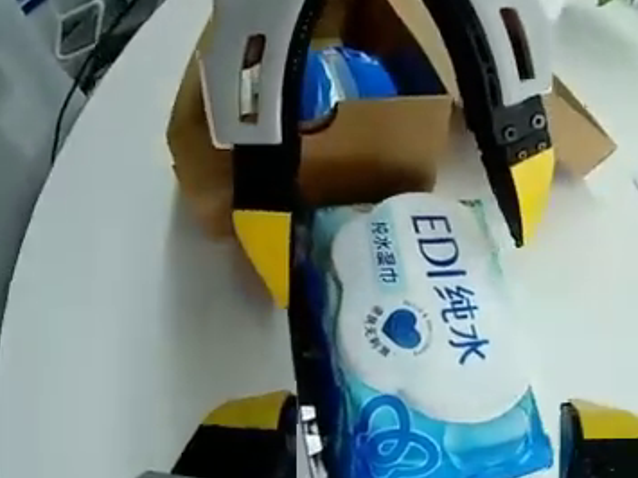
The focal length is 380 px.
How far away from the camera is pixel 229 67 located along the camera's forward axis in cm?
10.5

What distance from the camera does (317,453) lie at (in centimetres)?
16.6

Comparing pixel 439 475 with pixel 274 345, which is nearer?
pixel 439 475

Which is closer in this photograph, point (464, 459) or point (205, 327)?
point (464, 459)

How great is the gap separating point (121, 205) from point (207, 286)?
11.6cm

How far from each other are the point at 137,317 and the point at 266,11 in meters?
0.195

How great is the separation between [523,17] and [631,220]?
9.51 inches

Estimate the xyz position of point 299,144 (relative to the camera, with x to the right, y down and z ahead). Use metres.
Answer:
(-0.008, -0.032, 0.127)

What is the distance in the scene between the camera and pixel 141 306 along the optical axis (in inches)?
8.84

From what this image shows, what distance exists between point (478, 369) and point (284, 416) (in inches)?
2.77

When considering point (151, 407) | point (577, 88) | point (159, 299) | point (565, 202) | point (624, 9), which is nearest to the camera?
point (151, 407)

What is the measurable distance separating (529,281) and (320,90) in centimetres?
18.5

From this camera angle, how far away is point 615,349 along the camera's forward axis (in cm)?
17.6

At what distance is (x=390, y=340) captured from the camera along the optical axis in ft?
0.425

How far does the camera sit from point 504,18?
0.098 m

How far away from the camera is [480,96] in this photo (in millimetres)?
112

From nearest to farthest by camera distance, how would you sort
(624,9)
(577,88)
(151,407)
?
1. (151,407)
2. (577,88)
3. (624,9)

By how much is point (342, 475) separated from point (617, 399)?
0.167 metres

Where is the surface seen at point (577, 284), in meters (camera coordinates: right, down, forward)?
(0.167, 0.033, 0.206)

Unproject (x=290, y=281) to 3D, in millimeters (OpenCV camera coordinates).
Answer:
(-11, 16, 142)

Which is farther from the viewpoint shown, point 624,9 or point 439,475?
point 624,9

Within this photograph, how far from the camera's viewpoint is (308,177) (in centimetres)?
21.5

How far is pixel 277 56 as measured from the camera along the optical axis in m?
0.104
